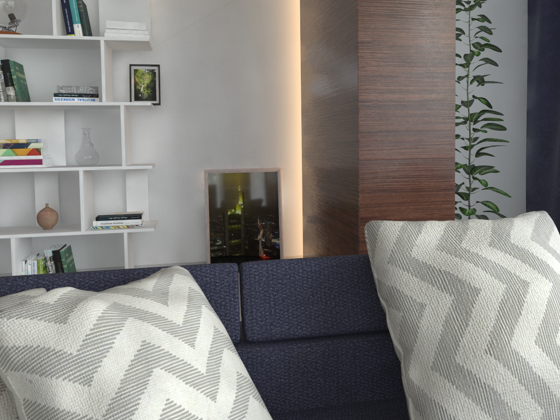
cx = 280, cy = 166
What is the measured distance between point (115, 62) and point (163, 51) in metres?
0.30

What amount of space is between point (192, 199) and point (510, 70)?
235cm

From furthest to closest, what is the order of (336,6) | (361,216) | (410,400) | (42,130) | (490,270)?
(42,130)
(336,6)
(361,216)
(490,270)
(410,400)

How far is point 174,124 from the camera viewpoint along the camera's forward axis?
3058 mm

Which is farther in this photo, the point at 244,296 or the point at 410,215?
the point at 410,215

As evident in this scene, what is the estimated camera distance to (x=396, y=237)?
3.31 feet

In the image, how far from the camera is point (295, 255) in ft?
10.7

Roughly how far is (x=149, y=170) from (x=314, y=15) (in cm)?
138

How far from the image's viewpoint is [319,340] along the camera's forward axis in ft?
3.41

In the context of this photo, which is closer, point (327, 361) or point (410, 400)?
point (410, 400)

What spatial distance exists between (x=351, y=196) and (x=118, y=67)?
5.61 feet

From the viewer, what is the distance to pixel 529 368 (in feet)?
2.74

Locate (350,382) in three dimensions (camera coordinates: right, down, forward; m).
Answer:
(0.15, 0.47, 1.04)

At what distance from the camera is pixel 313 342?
1034mm

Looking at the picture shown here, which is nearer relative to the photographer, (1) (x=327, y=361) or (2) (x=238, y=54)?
(1) (x=327, y=361)

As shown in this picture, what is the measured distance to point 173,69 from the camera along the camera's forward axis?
9.97ft

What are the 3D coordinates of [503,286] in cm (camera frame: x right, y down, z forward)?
(42, 22, 91)

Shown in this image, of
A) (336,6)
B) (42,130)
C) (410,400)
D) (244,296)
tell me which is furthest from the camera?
(42,130)

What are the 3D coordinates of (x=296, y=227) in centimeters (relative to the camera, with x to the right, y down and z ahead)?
(11, 41, 324)

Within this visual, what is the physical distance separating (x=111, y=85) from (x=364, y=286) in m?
2.30

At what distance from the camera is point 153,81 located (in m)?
3.00

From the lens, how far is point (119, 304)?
2.54 ft

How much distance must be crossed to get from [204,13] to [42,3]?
95 cm
